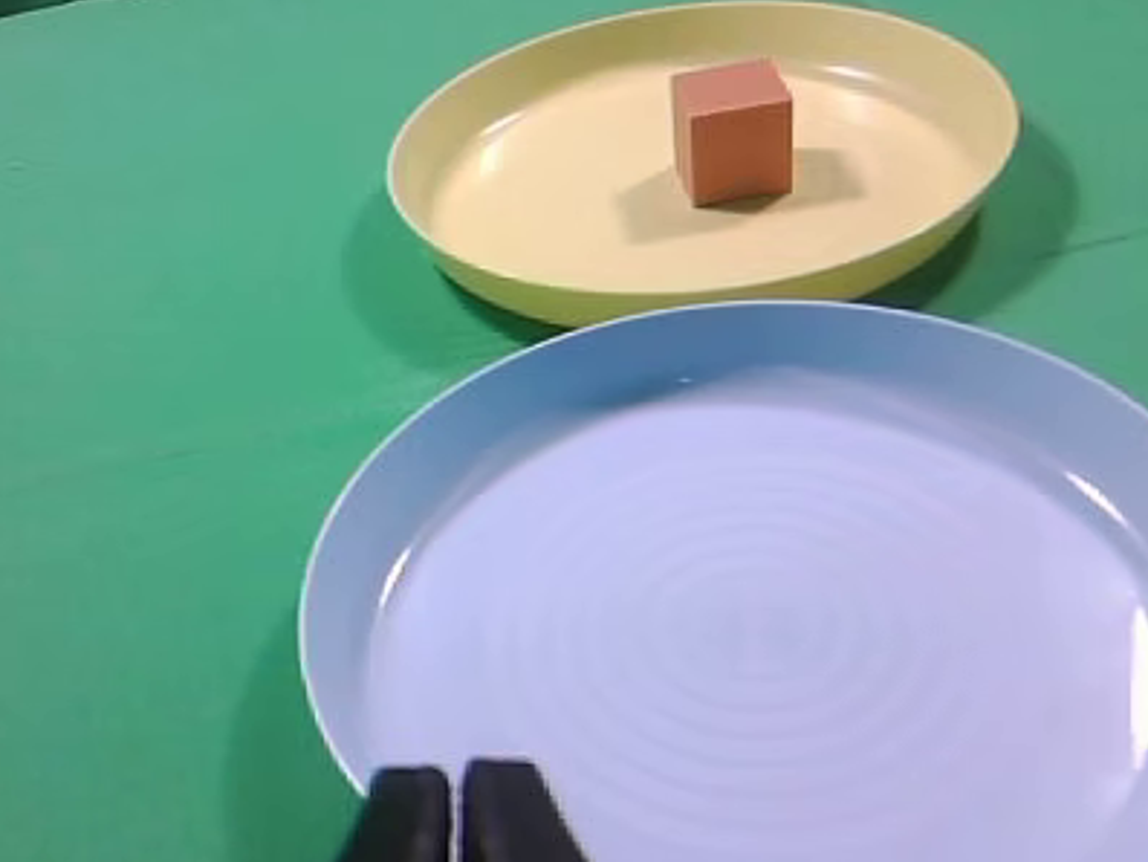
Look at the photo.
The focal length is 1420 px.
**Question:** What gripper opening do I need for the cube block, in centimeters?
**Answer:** Around 3.6 cm.

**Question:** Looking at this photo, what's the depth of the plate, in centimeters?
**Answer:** Around 49.5 cm.

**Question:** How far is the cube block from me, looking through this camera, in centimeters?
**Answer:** Around 45.1 cm.

